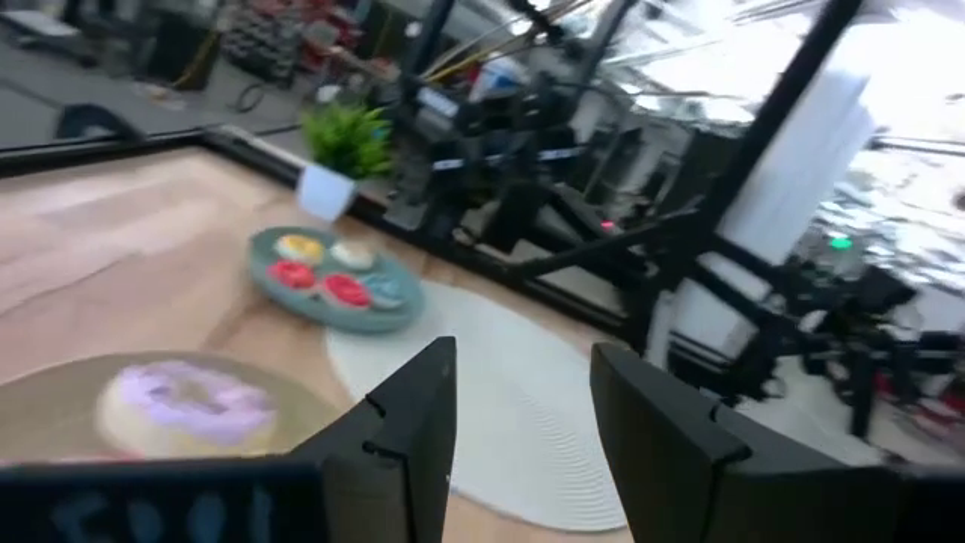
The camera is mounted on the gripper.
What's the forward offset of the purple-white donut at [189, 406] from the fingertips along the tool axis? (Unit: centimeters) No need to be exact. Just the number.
9
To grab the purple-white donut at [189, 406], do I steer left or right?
left
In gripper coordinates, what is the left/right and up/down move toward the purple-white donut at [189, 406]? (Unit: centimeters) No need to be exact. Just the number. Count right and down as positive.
[-15, 8]
